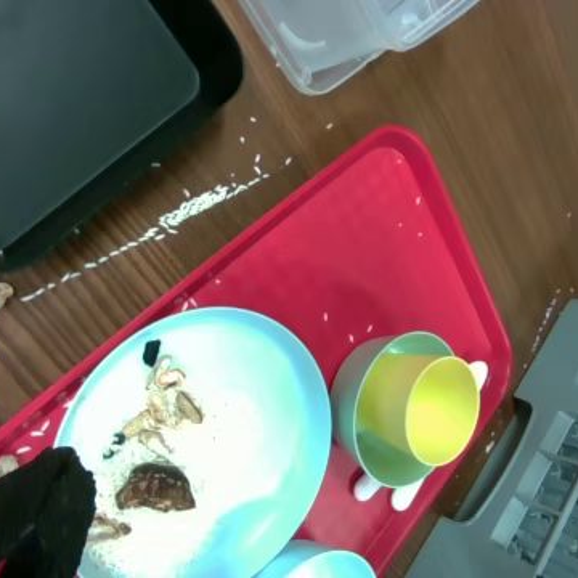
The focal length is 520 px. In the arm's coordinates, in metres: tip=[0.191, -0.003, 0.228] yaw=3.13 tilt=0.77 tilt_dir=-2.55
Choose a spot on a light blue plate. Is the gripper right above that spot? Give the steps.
Light blue plate: pixel (232, 347)
Spot straight below the gripper: (62, 330)
Error right in the picture ~ 0.097 m
Error up in the picture ~ -0.017 m
Picture right, in the arm's axes = (cos(yaw), sin(yaw)) = (cos(3.13), sin(3.13)) = (-1.000, 0.012)
Picture up, in the arm's axes = (-sin(yaw), cos(yaw)) = (-0.012, -1.000)
Move = error right * picture right + error up * picture up = 0.097 * (-1.000, 0.012) + (-0.017) * (-0.012, -1.000) = (-0.097, 0.018) m
Target = tip + move = (0.191, -0.003) + (-0.097, 0.018) = (0.094, 0.015) m
Length of the move = sqrt((-0.097)**2 + 0.018**2) = 0.099 m
Lined up (within 0.02 m)? 0.099 >= 0.02, so no
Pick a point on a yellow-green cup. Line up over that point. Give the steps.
Yellow-green cup: pixel (416, 382)
Spot straight below the gripper: (62, 330)
Error right in the picture ~ 0.188 m
Error up in the picture ~ -0.039 m
Picture right, in the arm's axes = (cos(yaw), sin(yaw)) = (cos(3.13), sin(3.13)) = (-1.000, 0.012)
Picture up, in the arm's axes = (-sin(yaw), cos(yaw)) = (-0.012, -1.000)
Move = error right * picture right + error up * picture up = 0.188 * (-1.000, 0.012) + (-0.039) * (-0.012, -1.000) = (-0.188, 0.041) m
Target = tip + move = (0.191, -0.003) + (-0.188, 0.041) = (0.003, 0.038) m
Length of the move = sqrt((-0.188)**2 + 0.041**2) = 0.192 m
Lined up already (within 0.02 m)? 0.192 >= 0.02, so no
